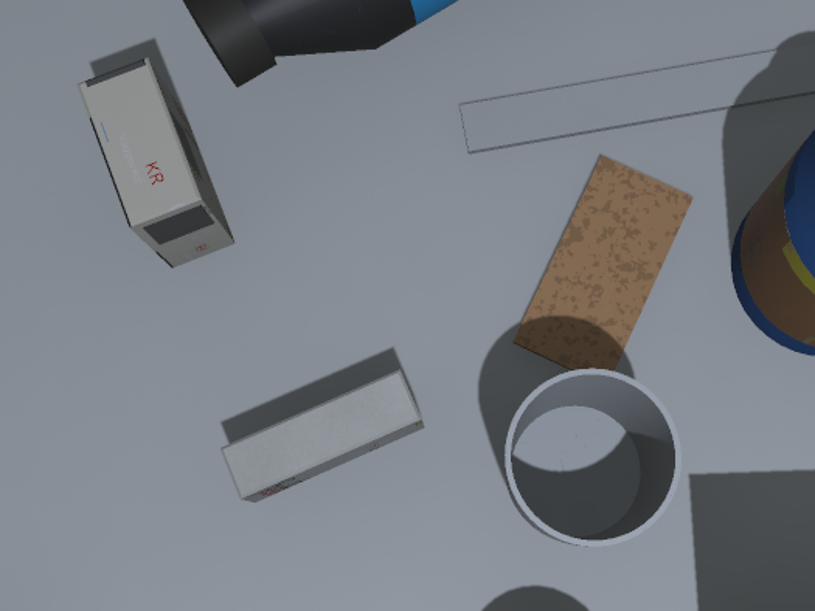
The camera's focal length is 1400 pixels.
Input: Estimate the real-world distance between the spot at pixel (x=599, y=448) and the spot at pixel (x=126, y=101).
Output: 16 cm
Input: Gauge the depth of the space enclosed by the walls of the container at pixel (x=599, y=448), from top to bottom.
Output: 6 cm
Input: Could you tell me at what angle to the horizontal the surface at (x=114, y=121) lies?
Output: 0°
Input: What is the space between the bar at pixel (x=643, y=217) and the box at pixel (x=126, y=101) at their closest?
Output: 9 cm
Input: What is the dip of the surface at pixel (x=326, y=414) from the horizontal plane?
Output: 1°
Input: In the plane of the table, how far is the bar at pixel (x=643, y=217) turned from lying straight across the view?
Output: 64°
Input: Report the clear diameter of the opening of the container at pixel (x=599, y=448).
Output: 4 cm
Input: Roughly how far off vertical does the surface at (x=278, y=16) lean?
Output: 47°
